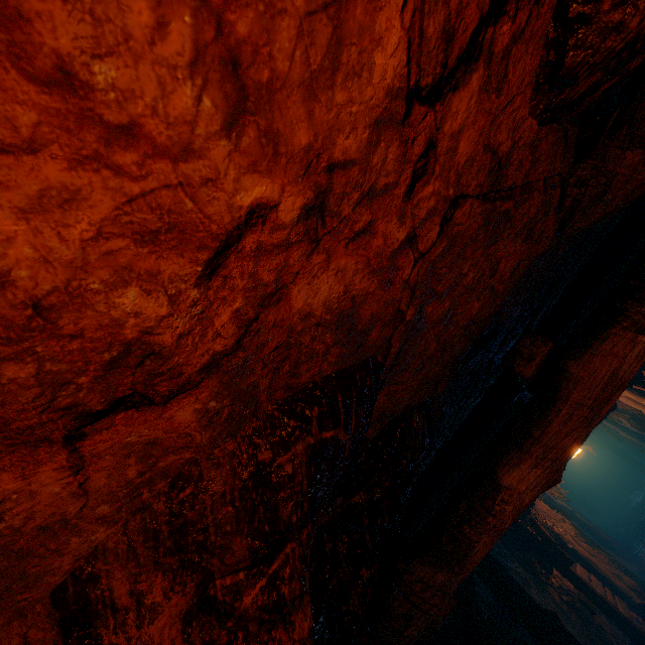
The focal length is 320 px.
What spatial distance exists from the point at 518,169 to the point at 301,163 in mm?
1362

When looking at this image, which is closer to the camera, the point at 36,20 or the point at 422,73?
the point at 36,20

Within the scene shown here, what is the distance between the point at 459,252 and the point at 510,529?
746 centimetres

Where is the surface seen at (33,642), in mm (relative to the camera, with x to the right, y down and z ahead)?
(-1025, 1136, 1145)

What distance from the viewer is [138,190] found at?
27.0 inches

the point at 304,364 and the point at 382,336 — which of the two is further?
the point at 382,336

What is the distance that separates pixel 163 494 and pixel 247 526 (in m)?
0.40

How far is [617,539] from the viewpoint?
54.3 ft

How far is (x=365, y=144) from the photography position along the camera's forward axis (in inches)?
40.5

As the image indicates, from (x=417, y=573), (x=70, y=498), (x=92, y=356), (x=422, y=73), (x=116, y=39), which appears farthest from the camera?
(x=417, y=573)

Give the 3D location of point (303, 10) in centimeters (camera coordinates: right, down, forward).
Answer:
(-4, -65, 67)

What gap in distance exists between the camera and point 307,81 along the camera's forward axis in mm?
770

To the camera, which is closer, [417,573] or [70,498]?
[70,498]

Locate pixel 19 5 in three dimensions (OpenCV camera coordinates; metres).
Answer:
(-0.44, -0.46, 0.46)

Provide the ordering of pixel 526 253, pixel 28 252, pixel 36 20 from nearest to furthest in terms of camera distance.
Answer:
1. pixel 36 20
2. pixel 28 252
3. pixel 526 253

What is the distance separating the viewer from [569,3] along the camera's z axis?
4.17ft

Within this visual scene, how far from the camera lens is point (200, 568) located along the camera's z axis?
1.38 meters

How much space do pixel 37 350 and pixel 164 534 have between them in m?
0.98

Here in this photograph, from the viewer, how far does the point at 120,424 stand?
1008 mm

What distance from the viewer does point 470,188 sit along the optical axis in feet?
5.11

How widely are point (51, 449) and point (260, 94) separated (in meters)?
1.12

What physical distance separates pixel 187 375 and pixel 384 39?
1119 millimetres

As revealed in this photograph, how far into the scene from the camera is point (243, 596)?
4.60ft
